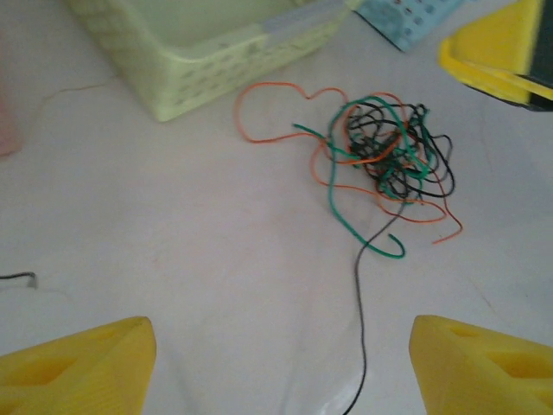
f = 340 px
Before approaching the green basket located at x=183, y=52, how far must I move horizontally and vertically to be lined up?

Aiming the tool tip at the green basket without moving forward requires 5.0cm left and 6.8cm up.

In the approach direction, what's the distance between the fingertips and the green basket?

The forward distance from the fingertips along the tool axis to the green basket is 11.9cm.

